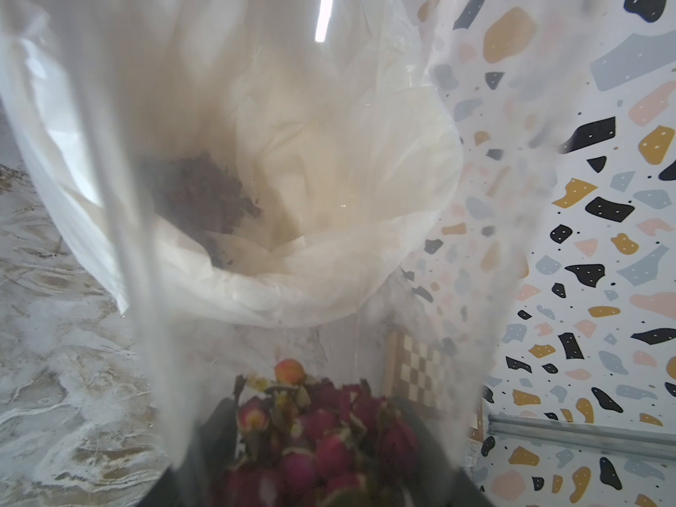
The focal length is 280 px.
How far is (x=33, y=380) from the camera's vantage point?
0.25 m

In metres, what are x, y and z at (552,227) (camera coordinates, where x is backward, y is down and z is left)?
(-0.468, -0.037, -0.327)

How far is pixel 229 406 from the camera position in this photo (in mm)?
90

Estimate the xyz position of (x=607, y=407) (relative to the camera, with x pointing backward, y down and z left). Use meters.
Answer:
(-0.526, 0.243, -0.453)

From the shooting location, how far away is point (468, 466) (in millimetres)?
605

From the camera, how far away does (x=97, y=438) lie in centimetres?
26.4

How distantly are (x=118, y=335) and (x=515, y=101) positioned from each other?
0.58 m

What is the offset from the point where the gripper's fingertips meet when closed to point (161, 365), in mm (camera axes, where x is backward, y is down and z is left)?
(-191, 61, 180)

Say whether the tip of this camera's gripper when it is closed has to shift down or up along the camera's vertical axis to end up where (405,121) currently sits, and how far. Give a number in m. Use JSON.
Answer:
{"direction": "up", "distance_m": 0.165}

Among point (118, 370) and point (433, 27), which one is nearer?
point (118, 370)

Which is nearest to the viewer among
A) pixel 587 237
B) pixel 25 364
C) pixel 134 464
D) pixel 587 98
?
pixel 25 364

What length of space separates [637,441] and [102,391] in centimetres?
79.1

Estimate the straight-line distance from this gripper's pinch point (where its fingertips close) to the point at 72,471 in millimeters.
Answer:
320

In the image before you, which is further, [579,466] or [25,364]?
[579,466]

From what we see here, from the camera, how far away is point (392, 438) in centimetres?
7.7

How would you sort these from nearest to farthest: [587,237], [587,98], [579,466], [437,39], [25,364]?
[25,364] < [587,98] < [437,39] < [587,237] < [579,466]

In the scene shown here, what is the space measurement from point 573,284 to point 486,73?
0.33 metres

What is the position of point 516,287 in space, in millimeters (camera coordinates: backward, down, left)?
(-537, 56, -315)

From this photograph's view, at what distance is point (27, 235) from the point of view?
270 mm

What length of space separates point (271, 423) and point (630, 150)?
0.51m

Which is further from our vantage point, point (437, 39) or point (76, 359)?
point (437, 39)

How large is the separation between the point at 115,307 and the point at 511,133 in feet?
1.84

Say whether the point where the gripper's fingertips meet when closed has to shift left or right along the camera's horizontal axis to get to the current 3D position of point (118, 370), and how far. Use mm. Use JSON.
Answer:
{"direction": "left", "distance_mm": 230}

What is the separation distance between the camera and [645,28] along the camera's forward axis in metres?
0.33

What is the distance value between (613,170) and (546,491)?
0.54 m

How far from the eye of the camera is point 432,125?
25.6cm

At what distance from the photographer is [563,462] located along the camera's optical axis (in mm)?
593
